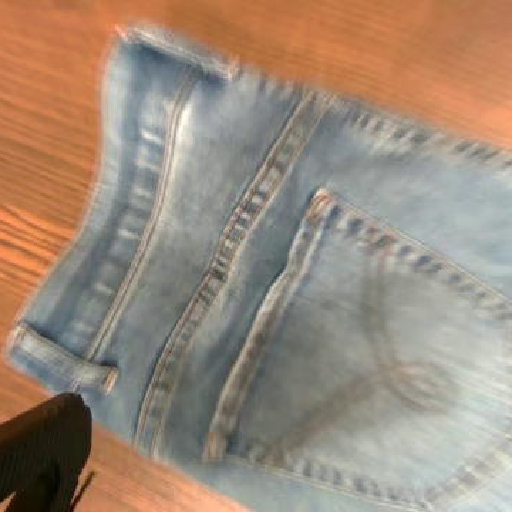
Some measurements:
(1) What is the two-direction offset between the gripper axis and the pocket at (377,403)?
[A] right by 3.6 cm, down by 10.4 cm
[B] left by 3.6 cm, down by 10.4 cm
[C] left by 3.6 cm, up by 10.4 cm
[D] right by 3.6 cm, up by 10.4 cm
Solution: [A] right by 3.6 cm, down by 10.4 cm
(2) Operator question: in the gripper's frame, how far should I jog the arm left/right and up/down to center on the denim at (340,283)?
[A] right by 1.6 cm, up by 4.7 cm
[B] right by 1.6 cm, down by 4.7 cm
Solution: [B] right by 1.6 cm, down by 4.7 cm
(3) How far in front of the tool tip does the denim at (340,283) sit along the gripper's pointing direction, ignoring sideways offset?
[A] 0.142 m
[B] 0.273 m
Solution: [A] 0.142 m
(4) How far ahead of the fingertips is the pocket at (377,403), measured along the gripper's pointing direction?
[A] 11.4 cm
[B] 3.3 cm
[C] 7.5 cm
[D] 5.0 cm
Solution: [A] 11.4 cm
